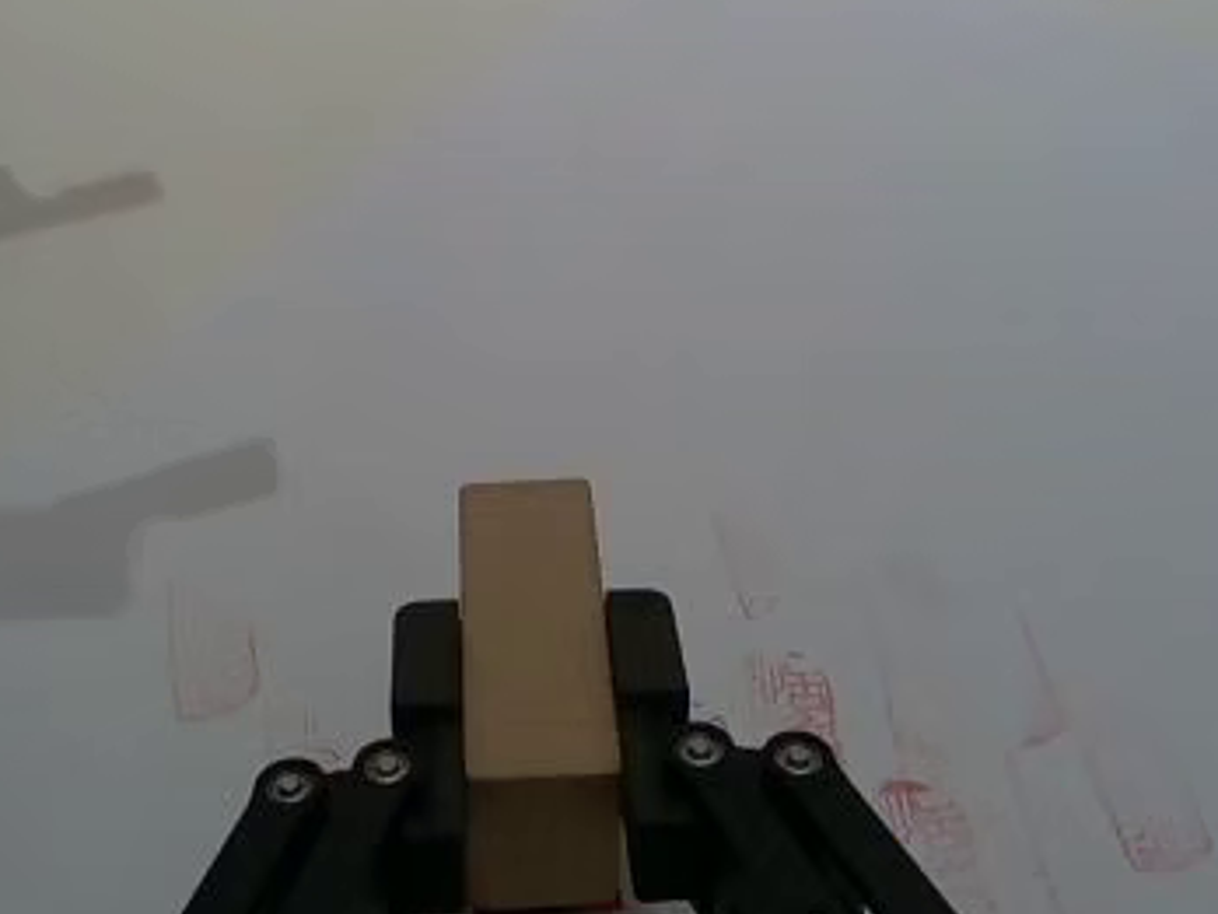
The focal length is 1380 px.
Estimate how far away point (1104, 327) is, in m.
0.26
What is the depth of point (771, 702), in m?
0.20
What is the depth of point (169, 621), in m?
0.20
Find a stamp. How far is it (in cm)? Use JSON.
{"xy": [533, 663], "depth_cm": 15.9}
